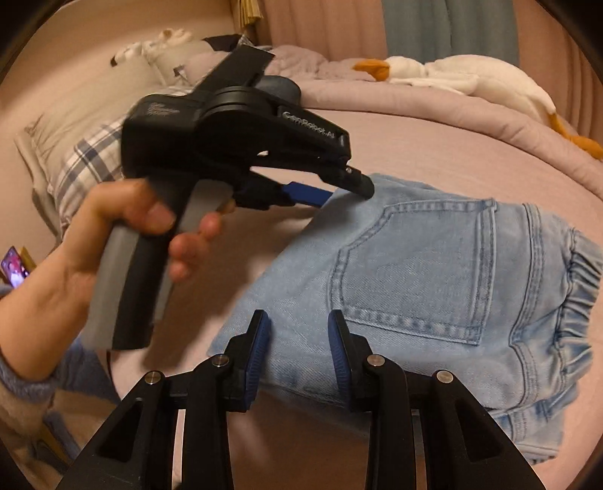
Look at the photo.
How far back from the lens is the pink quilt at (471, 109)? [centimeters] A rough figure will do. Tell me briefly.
Its depth is about 33 cm.
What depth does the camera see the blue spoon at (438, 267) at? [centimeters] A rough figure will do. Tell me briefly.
This photo doesn't show any blue spoon.
